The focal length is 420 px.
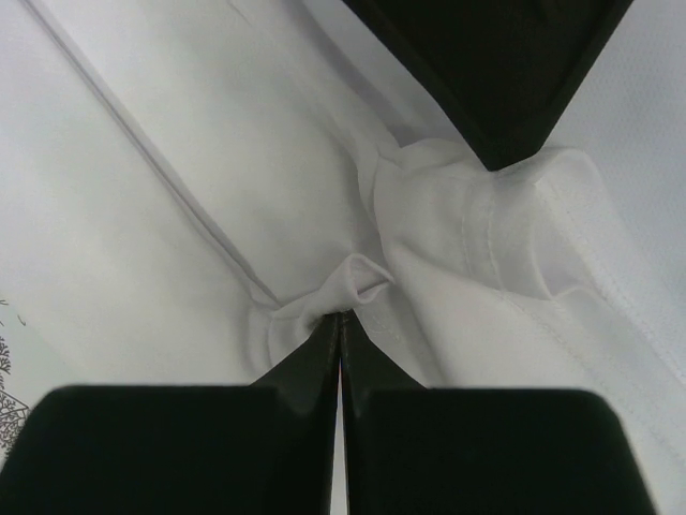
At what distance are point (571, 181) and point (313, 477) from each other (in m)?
0.11

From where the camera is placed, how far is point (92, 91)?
5.57 inches

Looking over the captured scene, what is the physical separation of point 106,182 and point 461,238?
0.12m

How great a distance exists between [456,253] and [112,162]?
0.402 feet

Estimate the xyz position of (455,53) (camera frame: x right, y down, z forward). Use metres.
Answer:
(0.020, -0.038, 0.076)

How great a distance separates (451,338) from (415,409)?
109 mm

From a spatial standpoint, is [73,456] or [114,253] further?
[114,253]

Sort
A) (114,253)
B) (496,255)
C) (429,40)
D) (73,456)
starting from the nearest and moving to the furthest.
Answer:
(73,456), (429,40), (496,255), (114,253)

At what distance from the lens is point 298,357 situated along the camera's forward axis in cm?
9.7

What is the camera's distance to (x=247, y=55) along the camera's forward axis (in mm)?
132

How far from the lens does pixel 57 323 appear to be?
0.17 metres

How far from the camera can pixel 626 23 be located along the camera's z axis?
11.7 centimetres

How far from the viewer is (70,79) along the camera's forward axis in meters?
0.14

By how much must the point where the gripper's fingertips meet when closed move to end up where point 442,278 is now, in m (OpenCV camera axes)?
(0.033, -0.014, -0.015)

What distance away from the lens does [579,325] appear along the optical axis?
137 mm

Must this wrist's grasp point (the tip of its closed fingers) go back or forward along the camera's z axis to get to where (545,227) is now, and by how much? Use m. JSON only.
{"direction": "back", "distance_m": 0.025}

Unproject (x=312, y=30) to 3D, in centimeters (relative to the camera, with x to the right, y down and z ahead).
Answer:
(-0.9, -7.1, 12.8)

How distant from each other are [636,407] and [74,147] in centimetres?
21.8

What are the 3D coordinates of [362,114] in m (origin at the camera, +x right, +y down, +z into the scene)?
(0.006, -0.047, 0.133)

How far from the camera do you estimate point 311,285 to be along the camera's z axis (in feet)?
0.50

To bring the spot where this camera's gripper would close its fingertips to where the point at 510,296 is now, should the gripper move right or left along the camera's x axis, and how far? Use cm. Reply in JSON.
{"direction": "right", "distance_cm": 5.5}

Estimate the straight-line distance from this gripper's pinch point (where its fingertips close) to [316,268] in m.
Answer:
0.02

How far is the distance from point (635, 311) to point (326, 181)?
110 mm

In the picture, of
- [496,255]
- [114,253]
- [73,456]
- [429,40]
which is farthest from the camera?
[114,253]

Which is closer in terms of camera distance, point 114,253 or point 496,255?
point 496,255

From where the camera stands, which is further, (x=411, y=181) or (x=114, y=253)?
(x=114, y=253)

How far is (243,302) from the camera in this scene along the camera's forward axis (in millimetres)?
157
